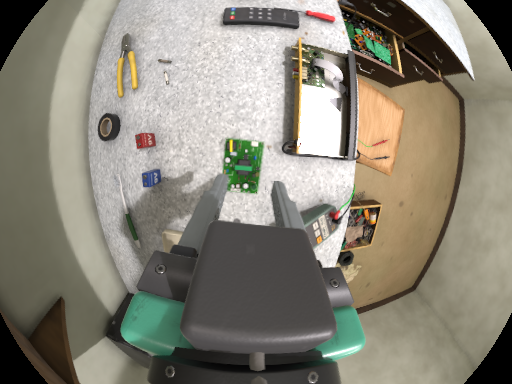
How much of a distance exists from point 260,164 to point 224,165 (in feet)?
0.213

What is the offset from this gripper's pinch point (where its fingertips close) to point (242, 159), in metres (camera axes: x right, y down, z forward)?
(-0.018, -0.050, 0.128)

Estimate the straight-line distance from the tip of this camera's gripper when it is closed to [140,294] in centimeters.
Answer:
13.9

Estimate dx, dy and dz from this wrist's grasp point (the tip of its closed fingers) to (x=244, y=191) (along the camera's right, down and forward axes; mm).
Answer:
(-15, 6, 147)

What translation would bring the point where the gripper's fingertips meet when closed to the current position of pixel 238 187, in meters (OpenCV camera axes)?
(-0.026, -0.001, 0.137)

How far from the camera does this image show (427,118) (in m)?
0.956

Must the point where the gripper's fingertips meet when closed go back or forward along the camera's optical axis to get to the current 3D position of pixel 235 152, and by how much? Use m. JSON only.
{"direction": "forward", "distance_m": 0.124}

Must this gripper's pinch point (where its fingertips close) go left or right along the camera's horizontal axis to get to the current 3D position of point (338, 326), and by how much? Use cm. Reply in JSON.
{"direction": "right", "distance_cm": 3.3}

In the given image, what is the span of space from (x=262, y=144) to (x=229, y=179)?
0.087 metres

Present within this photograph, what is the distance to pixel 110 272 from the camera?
0.349 m

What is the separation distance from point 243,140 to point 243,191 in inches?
3.67

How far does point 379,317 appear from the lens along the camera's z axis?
4.568 feet

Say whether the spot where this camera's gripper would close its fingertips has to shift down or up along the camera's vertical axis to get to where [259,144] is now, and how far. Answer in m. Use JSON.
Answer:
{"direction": "up", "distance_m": 0.077}

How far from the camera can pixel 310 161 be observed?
1.006ft

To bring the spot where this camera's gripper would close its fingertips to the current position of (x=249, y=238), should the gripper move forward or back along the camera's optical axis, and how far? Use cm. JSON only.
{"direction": "back", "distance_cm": 12.4}

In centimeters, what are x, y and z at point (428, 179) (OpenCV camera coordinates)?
(183.2, -13.3, 114.2)

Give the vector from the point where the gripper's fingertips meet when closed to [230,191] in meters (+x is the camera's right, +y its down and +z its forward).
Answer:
(-0.042, 0.006, 0.147)

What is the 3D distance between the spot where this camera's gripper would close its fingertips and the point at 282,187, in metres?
0.034

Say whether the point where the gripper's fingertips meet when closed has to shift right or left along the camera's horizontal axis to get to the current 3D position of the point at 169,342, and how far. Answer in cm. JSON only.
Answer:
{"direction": "left", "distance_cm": 1.8}

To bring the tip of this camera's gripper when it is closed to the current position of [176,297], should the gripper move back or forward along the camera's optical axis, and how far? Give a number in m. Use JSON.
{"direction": "back", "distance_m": 0.125}
